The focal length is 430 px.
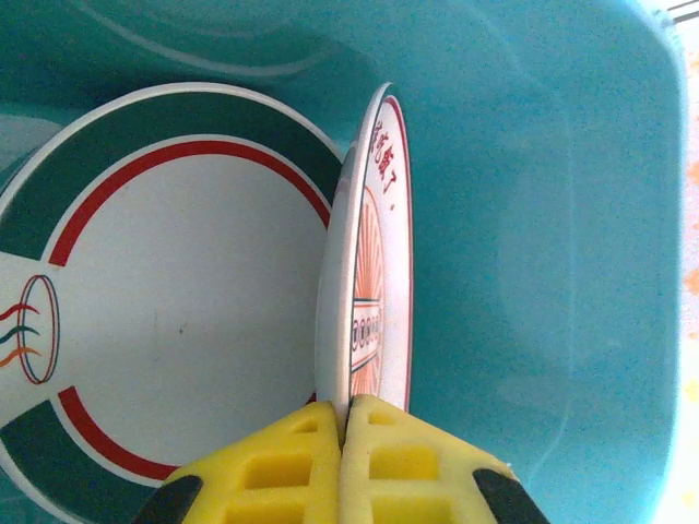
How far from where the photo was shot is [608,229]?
23.3 centimetres

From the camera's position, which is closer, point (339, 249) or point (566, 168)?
point (339, 249)

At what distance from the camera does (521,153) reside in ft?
0.805

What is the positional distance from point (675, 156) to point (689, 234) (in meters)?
0.040

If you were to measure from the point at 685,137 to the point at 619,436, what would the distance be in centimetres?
15.8

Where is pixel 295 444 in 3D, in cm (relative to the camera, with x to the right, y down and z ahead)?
(-0.8, 3.1, 7.2)

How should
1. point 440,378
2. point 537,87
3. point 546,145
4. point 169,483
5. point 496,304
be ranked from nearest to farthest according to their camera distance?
1. point 169,483
2. point 537,87
3. point 546,145
4. point 496,304
5. point 440,378

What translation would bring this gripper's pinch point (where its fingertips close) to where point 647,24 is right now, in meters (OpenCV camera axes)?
(0.116, -0.127, 0.071)

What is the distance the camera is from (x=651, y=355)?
0.223 metres

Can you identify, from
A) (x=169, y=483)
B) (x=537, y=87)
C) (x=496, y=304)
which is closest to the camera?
(x=169, y=483)

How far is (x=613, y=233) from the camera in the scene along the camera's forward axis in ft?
0.760

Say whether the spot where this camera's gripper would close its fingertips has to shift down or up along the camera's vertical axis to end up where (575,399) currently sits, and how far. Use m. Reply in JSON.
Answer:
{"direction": "down", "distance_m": 0.043}

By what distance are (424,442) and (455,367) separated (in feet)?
0.781

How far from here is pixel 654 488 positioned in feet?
0.706

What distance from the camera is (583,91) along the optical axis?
8.08 inches

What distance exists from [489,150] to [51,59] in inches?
8.43

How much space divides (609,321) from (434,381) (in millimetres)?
118

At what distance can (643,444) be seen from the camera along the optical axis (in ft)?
0.733

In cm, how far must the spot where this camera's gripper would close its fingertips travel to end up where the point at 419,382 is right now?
22.2

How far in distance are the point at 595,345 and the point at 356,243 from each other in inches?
8.15

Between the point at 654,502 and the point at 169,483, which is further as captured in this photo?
the point at 654,502

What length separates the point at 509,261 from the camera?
0.270m

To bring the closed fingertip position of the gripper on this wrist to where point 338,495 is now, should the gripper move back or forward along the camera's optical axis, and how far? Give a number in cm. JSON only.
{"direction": "back", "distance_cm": 3.5}

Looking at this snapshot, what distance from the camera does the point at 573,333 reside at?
0.247 meters

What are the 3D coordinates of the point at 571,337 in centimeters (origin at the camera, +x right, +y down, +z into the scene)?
(13.2, 4.3, 24.7)

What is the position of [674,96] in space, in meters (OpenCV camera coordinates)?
(0.156, -0.079, 0.202)

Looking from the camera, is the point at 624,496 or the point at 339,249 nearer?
the point at 339,249
